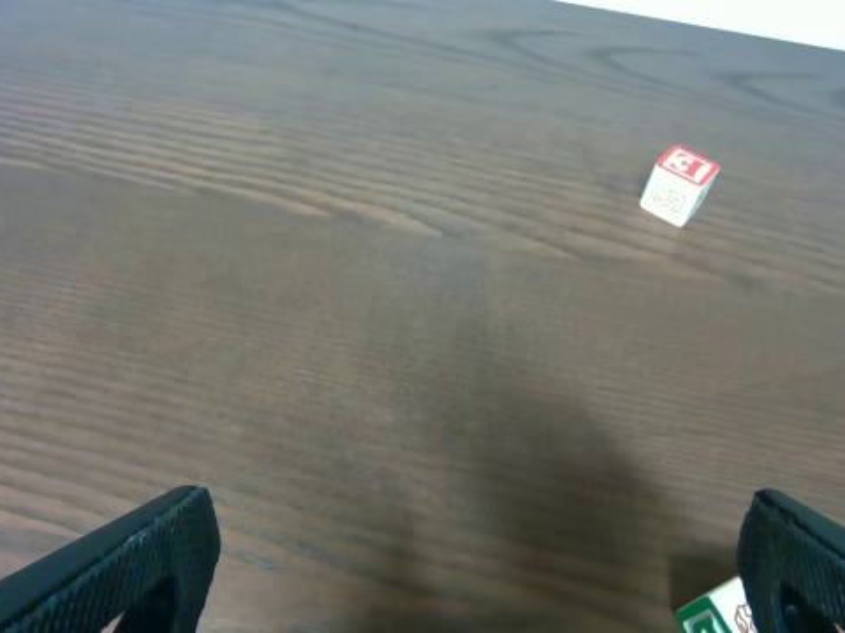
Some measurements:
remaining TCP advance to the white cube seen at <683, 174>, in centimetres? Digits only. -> 25.5
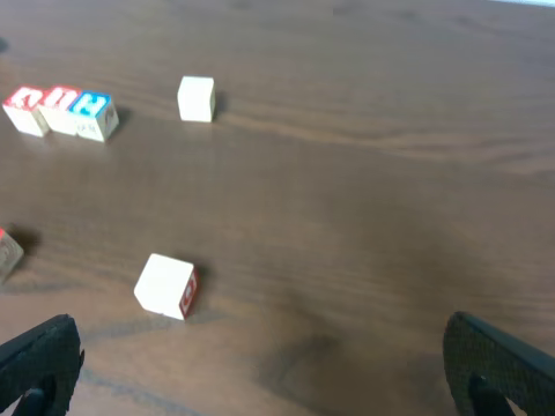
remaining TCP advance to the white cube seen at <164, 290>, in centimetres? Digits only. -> 12.1
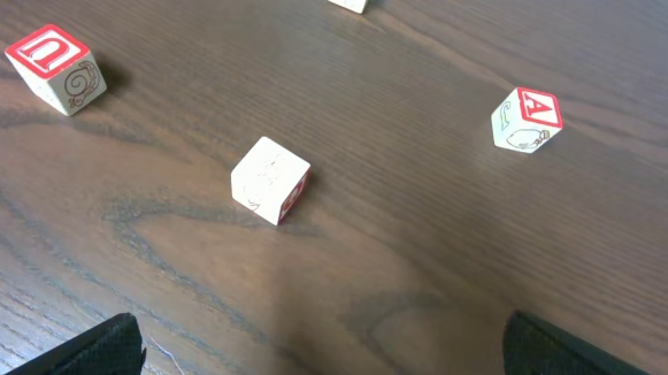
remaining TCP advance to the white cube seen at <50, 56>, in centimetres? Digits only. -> 13.7
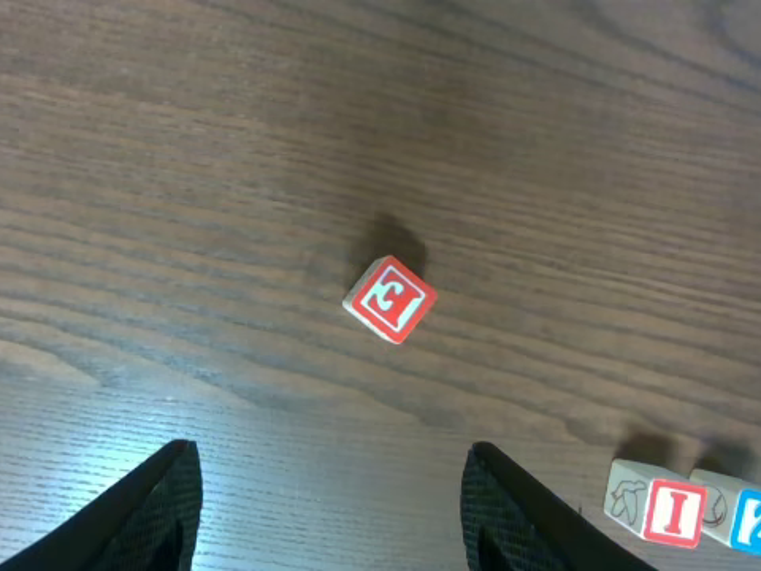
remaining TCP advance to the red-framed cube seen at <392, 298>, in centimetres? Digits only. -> 13.6
